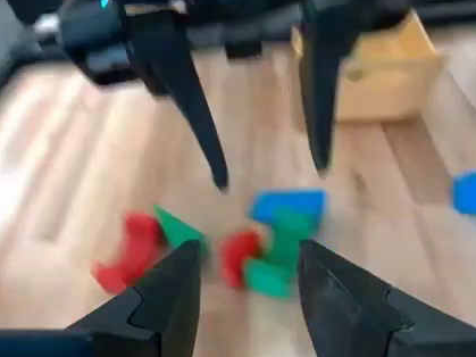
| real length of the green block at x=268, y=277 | 35mm |
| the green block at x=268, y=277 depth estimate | 254mm |
